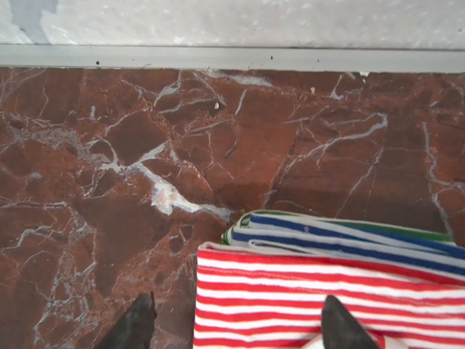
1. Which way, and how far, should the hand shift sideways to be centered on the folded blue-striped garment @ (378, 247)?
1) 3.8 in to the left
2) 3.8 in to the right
2
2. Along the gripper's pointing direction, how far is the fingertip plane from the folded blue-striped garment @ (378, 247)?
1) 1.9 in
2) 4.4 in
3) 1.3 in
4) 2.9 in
4
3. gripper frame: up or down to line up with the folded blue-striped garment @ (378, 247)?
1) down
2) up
1
